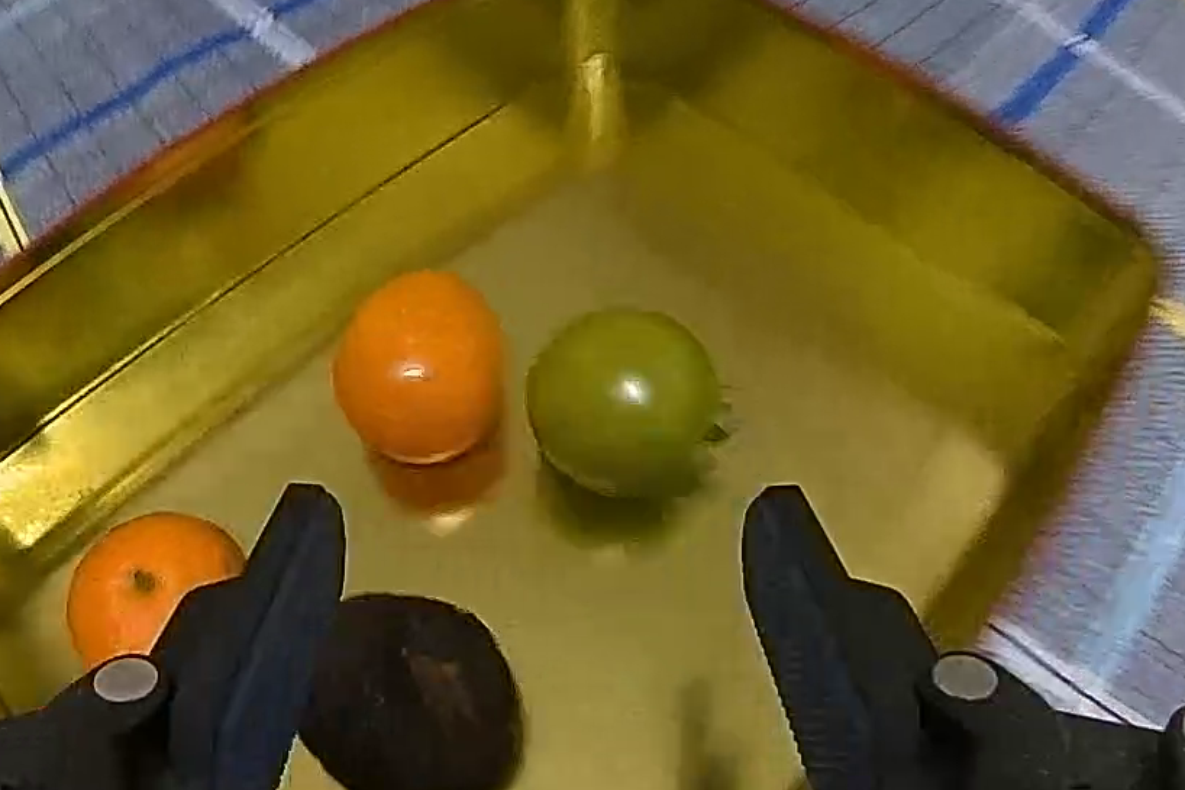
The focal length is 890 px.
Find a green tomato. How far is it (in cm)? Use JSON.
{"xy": [622, 393], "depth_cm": 15.9}
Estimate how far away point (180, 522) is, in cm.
15.0
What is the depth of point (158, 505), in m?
0.178
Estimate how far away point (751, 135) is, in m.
0.238
